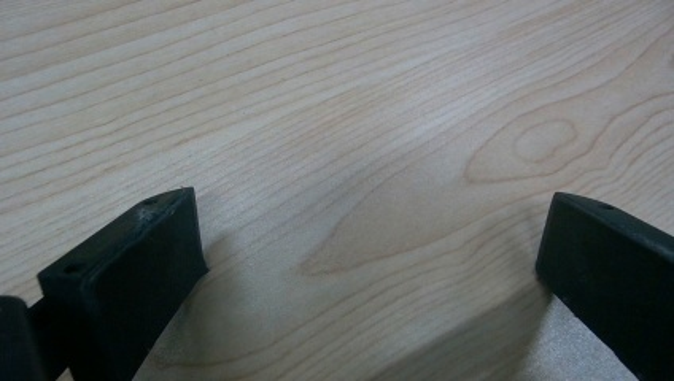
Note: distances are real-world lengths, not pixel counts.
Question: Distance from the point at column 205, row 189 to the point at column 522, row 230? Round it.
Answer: About 10 cm.

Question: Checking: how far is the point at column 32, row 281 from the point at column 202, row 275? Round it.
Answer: About 5 cm.

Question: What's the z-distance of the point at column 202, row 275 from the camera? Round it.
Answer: About 9 cm.

